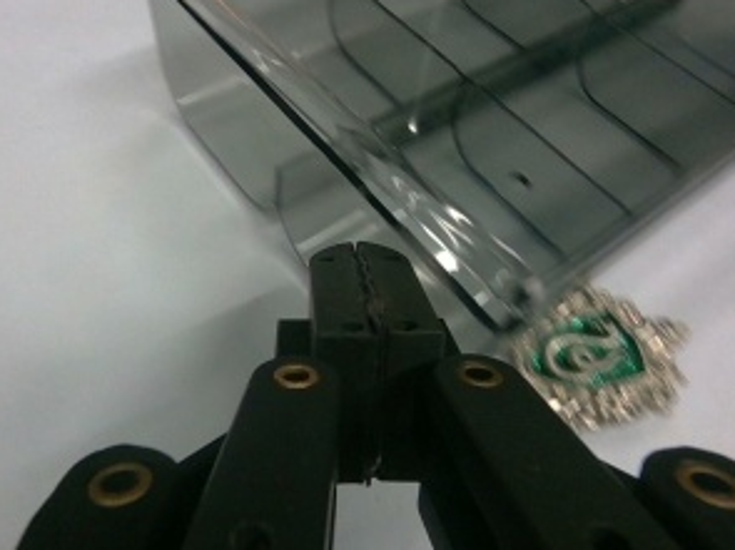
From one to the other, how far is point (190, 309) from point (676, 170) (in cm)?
15.2

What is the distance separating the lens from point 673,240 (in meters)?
0.166

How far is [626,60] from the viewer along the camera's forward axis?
205 millimetres

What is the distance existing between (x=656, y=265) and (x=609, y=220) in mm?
17

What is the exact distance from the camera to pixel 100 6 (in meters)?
0.182

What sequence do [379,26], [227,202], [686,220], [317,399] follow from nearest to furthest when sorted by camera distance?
[317,399], [227,202], [686,220], [379,26]

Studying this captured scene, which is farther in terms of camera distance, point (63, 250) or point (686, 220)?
point (686, 220)

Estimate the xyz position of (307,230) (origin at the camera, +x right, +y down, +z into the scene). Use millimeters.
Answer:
(-16, -12, 139)

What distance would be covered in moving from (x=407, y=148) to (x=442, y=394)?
11.2 centimetres

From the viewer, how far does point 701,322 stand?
0.498ft

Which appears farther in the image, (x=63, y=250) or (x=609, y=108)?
(x=609, y=108)

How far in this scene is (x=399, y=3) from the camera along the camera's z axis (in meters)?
0.203

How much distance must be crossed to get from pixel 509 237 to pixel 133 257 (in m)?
0.102

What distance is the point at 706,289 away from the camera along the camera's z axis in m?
0.158

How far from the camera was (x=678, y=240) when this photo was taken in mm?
166

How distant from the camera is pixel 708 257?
164mm

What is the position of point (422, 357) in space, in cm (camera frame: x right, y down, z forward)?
(0.7, 1.2, 7.8)

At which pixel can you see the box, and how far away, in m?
(474,123), 0.177 m
